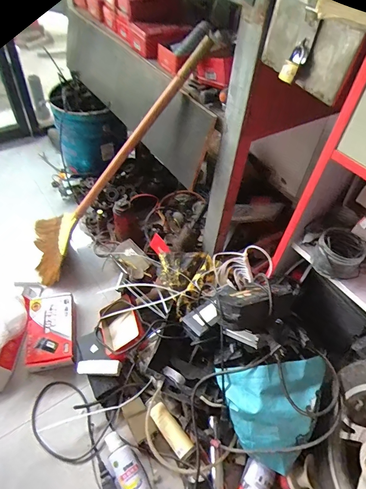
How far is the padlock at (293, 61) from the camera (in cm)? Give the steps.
Endpoints: (308, 41), (282, 81)
Real size ~ 7.4 cm
Apparent size = sqrt((308 - 282)**2 + (81 - 41)**2) = 48 px
Focal length ~ 320 px
Depth = focal length * real size / apparent size = 320 * 7.4 / 48 = 49.3 cm
